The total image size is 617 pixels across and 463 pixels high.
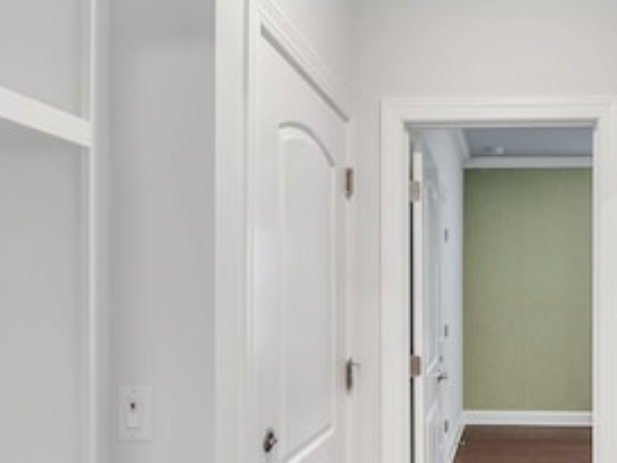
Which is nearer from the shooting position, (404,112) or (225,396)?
(225,396)

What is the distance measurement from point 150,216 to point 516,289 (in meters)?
6.08

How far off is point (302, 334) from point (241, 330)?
0.52 m

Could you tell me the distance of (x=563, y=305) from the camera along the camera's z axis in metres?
7.08

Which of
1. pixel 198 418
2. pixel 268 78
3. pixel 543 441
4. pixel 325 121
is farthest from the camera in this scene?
pixel 543 441

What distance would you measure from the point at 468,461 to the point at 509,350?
1.81 m

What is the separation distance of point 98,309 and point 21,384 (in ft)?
0.63

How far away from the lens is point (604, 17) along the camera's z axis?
2.75 metres

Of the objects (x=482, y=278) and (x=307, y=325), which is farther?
(x=482, y=278)

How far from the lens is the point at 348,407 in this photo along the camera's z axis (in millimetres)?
2709

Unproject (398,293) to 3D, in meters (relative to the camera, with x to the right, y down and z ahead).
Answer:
(0.33, 0.23, 2.81)

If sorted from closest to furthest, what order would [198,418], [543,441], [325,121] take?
[198,418]
[325,121]
[543,441]

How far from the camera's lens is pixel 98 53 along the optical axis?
157 cm

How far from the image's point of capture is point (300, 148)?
7.18ft

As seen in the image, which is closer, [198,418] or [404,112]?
[198,418]

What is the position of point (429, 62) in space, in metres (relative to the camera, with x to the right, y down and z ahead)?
(0.44, -0.60, 2.87)

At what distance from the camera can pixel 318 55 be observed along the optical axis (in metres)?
2.36

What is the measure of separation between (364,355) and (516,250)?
473 centimetres

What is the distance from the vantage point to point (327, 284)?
2.45 metres

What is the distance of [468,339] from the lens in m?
7.28

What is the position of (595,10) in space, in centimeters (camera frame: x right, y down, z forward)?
(102, -78, 276)

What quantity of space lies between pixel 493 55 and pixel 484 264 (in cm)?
464

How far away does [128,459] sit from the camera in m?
1.53
